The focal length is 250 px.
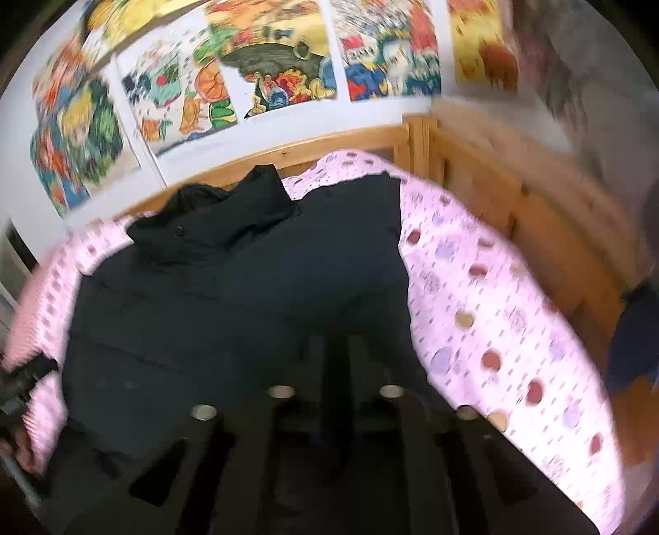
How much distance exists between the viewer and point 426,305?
0.674ft

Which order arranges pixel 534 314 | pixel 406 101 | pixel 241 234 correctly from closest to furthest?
pixel 534 314
pixel 241 234
pixel 406 101

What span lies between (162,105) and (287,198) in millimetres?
508

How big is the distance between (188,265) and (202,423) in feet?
0.900

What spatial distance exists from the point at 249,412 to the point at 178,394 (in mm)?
125

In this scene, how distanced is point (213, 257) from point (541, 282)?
1.516 feet

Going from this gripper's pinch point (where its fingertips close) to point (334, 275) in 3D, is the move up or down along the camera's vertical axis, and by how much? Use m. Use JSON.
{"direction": "up", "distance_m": 0.039}

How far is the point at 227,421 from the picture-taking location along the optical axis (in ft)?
0.219

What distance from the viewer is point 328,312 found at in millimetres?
198

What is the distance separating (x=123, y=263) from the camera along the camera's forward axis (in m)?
0.298

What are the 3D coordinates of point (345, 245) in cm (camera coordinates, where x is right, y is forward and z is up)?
(1.2, 21.9, 2.9)

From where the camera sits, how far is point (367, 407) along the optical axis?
76mm

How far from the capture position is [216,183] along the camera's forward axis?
55.1 centimetres

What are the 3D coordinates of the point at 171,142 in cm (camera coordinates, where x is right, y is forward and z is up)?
(-41.6, 49.5, 35.3)

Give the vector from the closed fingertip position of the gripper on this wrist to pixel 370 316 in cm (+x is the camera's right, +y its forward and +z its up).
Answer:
(2.8, 6.0, 0.8)

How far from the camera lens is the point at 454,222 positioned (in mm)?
265

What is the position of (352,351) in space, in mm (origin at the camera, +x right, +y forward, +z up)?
(9, 104, -31)

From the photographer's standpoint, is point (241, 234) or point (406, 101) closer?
point (241, 234)

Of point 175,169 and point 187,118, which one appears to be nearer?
point 187,118

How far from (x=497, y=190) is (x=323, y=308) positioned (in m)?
0.367

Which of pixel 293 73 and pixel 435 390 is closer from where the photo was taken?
pixel 435 390

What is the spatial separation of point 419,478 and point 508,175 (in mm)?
427

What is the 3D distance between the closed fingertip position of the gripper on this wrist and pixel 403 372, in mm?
66

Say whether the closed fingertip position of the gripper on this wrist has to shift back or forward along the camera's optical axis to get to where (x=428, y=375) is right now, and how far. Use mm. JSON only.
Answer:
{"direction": "forward", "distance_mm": 38}

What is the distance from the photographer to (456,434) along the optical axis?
60 millimetres

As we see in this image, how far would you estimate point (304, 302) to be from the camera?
0.203 meters

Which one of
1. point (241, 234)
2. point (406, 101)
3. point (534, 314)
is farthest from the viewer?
point (406, 101)
